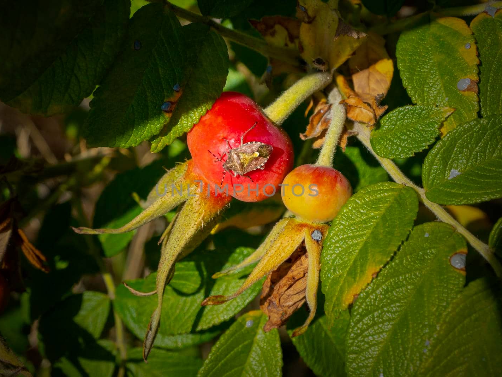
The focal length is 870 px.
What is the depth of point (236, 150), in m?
0.20
